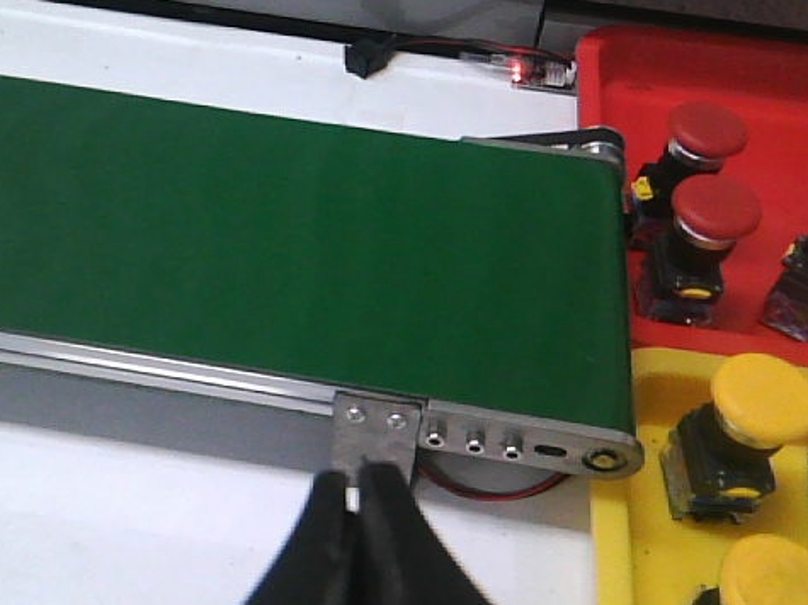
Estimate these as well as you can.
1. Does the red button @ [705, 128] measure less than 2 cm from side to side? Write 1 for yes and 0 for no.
0
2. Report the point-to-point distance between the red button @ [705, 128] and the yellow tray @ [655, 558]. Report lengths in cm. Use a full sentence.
The distance separating the red button @ [705, 128] and the yellow tray @ [655, 558] is roughly 20.2 cm.
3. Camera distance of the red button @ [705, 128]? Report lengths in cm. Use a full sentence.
The distance between the lens and the red button @ [705, 128] is 40.1 cm.
